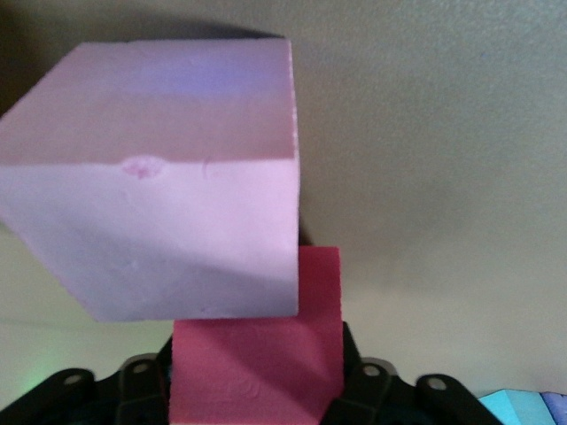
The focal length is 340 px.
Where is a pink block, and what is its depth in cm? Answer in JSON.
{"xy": [151, 163], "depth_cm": 6.2}
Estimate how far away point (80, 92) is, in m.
0.078
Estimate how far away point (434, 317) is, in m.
0.244
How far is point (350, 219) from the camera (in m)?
0.163
